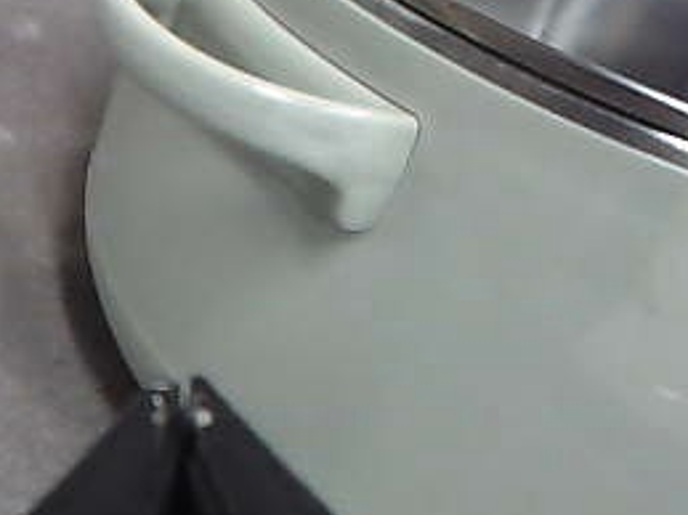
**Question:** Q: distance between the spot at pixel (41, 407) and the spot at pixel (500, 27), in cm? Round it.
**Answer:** Straight line: 16 centimetres.

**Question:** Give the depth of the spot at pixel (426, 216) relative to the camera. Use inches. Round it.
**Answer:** 9 inches.

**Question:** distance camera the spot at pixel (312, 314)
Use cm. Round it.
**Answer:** 24 centimetres, roughly.

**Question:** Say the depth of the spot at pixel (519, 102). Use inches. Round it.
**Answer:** Maybe 8 inches.

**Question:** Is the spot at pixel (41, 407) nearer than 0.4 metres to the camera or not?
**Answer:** Yes.

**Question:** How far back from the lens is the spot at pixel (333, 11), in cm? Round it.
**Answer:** 22 centimetres, roughly.

